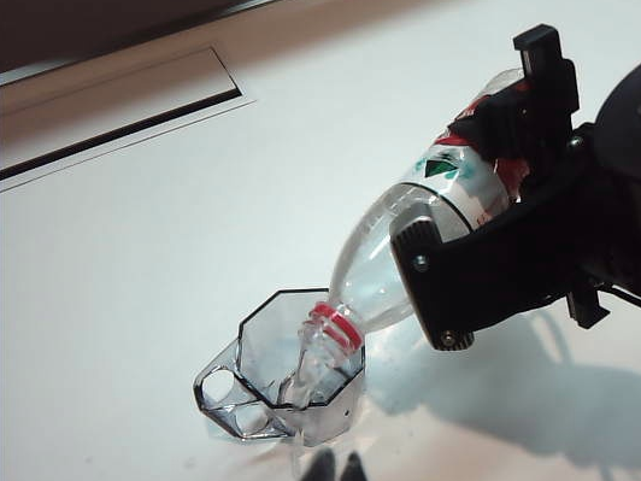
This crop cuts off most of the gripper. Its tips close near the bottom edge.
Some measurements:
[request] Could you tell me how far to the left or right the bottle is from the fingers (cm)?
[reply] Right: 4.5 centimeters
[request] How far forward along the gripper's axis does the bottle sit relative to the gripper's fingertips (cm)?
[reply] 18.9 centimeters
